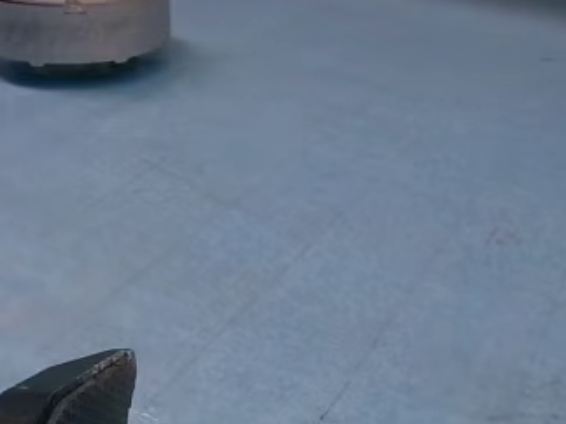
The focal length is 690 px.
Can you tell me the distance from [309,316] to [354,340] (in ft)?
0.051

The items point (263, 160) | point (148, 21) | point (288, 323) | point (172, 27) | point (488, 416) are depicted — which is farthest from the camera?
point (172, 27)

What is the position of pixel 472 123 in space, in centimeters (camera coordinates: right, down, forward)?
(8.7, -4.0, 32.3)

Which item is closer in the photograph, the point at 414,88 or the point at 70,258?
the point at 70,258

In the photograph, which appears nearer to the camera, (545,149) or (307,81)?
(545,149)

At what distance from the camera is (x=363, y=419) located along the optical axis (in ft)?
0.529

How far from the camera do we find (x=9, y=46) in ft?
1.049

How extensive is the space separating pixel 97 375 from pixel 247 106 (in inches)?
9.58

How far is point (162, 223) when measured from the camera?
0.758 feet

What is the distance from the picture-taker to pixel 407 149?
29.4 cm

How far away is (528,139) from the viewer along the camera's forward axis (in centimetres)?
31.0

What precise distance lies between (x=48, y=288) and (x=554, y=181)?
195mm

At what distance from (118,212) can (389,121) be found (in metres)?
0.138

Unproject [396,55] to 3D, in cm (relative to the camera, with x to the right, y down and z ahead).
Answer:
(6.4, -8.6, 39.6)

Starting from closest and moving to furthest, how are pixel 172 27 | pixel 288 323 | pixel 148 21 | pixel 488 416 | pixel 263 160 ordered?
pixel 488 416
pixel 288 323
pixel 263 160
pixel 148 21
pixel 172 27

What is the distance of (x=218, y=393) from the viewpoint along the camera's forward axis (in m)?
0.166

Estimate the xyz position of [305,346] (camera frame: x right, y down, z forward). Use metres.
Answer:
(0.006, 0.036, 0.183)

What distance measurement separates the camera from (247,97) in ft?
1.082

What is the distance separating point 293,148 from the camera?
0.286 m

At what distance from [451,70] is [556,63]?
0.226 feet

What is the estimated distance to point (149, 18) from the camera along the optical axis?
33.7 cm

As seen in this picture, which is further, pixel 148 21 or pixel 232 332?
pixel 148 21

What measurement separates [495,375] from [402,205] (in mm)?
88
